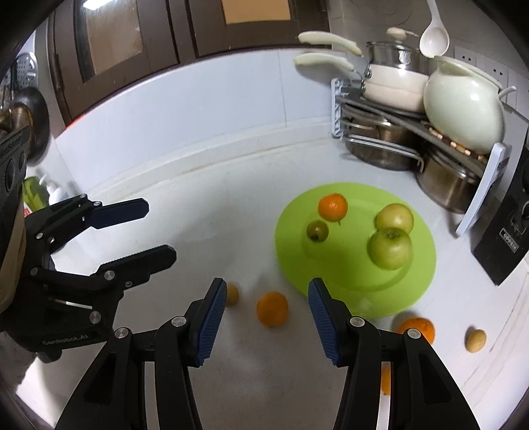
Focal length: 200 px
### Reading this photo right to left, which comes first, the green tomato @ (390, 245) or the small yellow dimpled fruit @ (232, 299)?
the green tomato

### After flipping this image so top swaps with bottom, is the green tomato @ (390, 245) on the right or left?
right

